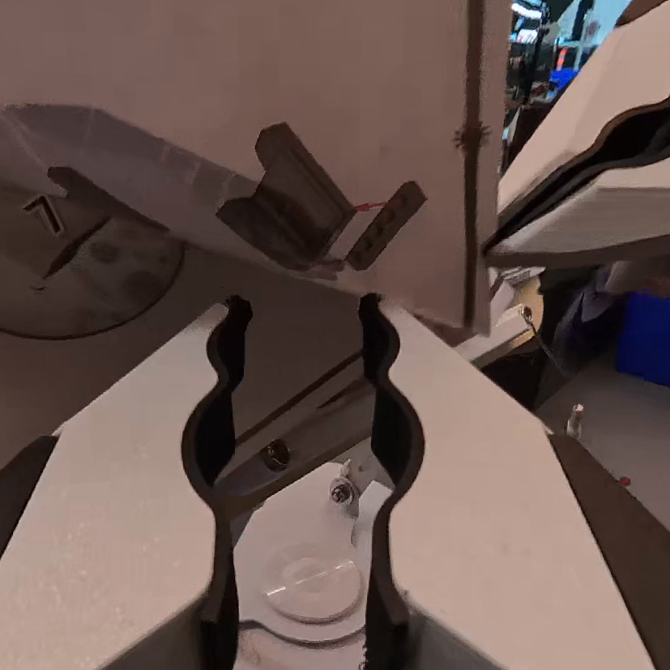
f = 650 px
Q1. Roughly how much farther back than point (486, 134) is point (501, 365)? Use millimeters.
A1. 472

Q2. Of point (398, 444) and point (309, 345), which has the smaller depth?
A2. point (398, 444)

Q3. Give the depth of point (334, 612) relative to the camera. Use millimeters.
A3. 366

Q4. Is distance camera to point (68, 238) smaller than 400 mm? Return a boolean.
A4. True

